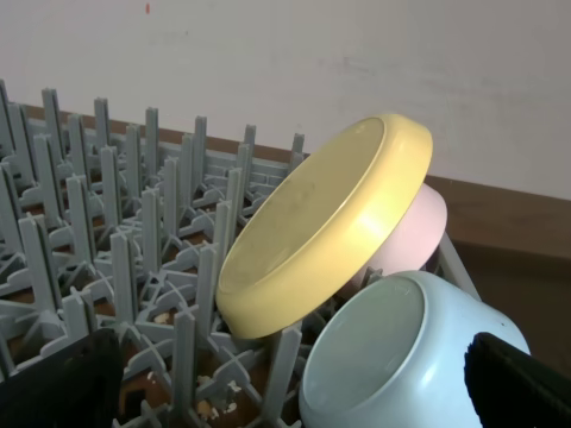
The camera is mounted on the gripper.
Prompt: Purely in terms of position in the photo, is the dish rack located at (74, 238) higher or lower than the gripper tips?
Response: Higher

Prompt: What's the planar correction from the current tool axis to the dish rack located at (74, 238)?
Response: 170 mm to the left and 75 mm down

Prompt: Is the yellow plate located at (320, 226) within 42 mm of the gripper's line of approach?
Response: Yes

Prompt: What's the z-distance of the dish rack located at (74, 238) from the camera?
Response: 297 mm

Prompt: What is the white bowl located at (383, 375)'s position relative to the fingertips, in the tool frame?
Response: 36 mm to the right, 54 mm down and 40 mm forward

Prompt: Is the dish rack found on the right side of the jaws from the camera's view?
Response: No

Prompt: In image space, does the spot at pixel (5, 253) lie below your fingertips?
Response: No

